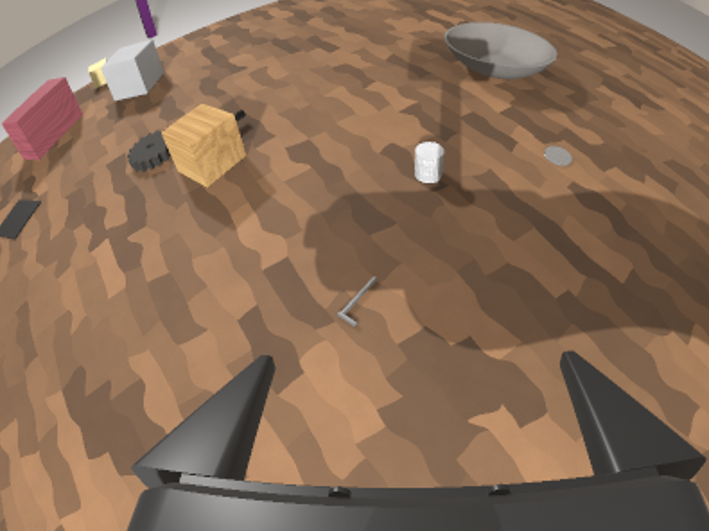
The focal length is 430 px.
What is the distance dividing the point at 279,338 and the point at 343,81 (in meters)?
0.294

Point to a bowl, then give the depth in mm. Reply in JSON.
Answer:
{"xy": [499, 49], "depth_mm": 448}

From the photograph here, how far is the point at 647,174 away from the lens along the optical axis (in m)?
0.316

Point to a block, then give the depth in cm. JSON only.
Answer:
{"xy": [205, 144], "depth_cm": 31.7}

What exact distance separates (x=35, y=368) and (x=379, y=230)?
27.6cm

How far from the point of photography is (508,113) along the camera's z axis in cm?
37.3

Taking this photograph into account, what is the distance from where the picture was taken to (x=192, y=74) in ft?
1.585

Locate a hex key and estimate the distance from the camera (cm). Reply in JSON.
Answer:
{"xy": [343, 313], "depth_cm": 25.4}

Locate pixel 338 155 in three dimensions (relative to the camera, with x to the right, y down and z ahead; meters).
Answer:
(-0.015, -0.091, 0.349)

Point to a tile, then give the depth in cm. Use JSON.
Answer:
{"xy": [17, 219], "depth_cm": 35.9}

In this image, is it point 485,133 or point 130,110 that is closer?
point 485,133

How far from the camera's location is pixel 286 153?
1.172 feet

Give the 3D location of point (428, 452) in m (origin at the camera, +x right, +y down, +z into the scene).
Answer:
(0.036, 0.095, 0.203)

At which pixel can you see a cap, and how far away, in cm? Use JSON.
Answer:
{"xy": [428, 162], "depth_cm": 30.4}

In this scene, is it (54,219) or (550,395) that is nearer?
(550,395)

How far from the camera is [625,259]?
263 mm

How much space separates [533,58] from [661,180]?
0.683ft

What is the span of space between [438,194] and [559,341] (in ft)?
0.456

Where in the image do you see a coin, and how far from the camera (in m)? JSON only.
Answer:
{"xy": [557, 155], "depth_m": 0.330}

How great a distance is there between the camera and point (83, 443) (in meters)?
0.219

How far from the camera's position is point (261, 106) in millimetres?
410

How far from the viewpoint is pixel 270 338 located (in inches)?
9.94
